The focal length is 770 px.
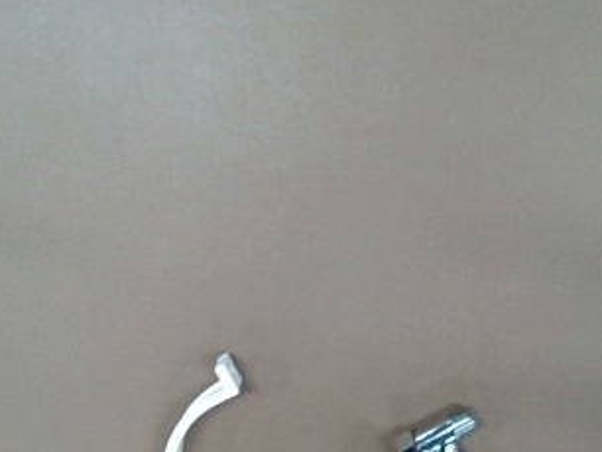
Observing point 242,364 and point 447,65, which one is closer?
point 447,65

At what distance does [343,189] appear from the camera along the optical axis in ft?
1.78

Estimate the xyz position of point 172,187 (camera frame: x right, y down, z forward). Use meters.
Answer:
(-0.091, -0.026, 0.556)

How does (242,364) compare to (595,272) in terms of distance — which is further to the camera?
(242,364)

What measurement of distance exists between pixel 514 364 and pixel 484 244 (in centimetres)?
9.1

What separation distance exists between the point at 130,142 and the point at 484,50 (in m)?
0.25

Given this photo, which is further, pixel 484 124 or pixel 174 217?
pixel 174 217

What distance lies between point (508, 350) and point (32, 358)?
0.36 m

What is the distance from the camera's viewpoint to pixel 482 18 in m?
0.52

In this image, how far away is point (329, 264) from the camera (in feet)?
1.80

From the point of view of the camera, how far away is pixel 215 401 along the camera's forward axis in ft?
1.82

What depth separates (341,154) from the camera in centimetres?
53.8

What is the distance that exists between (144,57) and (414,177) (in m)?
0.20

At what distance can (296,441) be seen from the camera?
0.57 metres

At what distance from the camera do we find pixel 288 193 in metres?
0.55

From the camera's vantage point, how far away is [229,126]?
546 millimetres

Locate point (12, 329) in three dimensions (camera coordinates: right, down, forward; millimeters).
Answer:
(-219, 79, 584)

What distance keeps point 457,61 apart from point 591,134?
103 millimetres

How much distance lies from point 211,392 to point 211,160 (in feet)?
0.55

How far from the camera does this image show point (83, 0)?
0.55 meters

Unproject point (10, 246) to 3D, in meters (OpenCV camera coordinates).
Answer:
(-0.215, 0.017, 0.577)
